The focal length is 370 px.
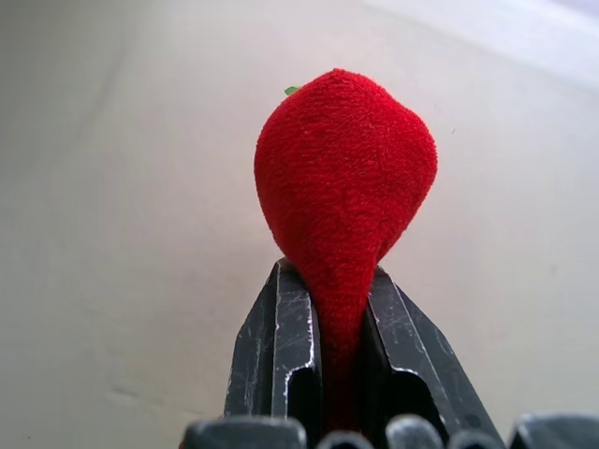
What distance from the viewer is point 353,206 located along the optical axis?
7.3cm

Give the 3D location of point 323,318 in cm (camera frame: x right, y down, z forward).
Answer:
(0.5, 1.7, 6.8)

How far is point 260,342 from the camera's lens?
0.061 m

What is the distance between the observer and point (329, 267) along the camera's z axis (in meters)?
0.070

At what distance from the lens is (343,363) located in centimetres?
6.6

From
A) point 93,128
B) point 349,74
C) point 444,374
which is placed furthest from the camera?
point 93,128

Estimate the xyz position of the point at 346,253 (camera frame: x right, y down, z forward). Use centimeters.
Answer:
(1.0, 0.6, 7.1)

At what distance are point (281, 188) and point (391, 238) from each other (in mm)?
25

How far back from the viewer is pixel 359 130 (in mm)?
78

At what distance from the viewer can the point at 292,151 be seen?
0.078 metres

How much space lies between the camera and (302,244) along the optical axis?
74 millimetres

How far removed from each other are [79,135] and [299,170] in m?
0.114

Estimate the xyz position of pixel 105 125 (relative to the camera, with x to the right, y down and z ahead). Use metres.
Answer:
(-0.078, -0.040, 0.149)

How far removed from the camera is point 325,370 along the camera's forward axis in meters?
0.066

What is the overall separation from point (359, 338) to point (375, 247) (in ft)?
0.058

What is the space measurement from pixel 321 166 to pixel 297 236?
0.015 metres

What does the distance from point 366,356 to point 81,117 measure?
0.147 m

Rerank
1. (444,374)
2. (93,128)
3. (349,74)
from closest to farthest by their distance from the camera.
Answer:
(444,374)
(349,74)
(93,128)

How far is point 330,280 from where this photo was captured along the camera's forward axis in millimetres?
70

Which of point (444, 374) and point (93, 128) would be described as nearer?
point (444, 374)

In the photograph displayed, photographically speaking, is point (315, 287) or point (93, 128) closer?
point (315, 287)

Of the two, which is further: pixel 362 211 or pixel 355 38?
pixel 355 38
